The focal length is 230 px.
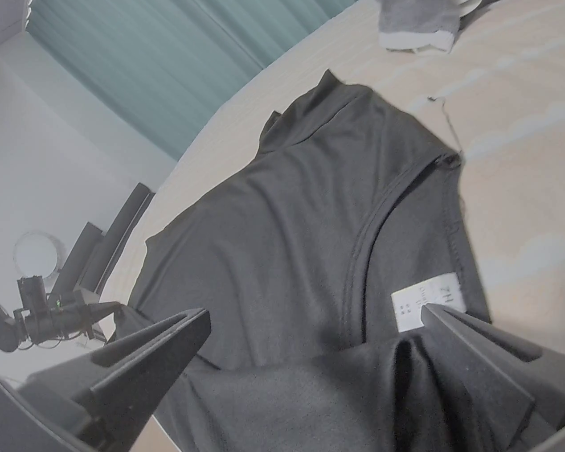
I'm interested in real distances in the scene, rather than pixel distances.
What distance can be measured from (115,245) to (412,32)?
2447 millimetres

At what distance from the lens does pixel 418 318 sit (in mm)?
93

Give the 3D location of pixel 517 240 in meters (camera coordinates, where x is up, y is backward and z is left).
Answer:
(-0.011, -0.075, -0.107)

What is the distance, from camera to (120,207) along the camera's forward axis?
2.13m

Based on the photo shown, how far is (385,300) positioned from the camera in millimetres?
112

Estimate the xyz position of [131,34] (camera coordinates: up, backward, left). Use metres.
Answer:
(1.508, -1.336, 1.312)

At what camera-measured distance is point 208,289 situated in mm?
245

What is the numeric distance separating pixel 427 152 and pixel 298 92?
0.36 meters

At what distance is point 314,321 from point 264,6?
5.620 feet

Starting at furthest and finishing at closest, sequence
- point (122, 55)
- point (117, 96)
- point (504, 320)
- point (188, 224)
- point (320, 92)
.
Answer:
point (117, 96), point (122, 55), point (188, 224), point (320, 92), point (504, 320)

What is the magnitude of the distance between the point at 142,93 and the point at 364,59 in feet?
7.84

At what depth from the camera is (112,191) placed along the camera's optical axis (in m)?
2.06

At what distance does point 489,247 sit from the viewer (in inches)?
3.33

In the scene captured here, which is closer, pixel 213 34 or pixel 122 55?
pixel 213 34

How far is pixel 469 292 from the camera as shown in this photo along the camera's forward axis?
8.2 centimetres

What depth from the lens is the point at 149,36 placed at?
1355 millimetres

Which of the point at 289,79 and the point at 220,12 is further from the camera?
the point at 220,12

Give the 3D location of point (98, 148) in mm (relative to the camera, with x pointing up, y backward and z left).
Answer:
(703, -1910, 1871)

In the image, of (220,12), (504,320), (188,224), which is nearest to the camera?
(504,320)

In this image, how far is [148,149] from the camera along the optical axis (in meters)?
2.33

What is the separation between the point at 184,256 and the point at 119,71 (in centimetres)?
241.2

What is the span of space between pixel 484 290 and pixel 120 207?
270.5 centimetres

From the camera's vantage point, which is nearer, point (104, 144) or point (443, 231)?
point (443, 231)
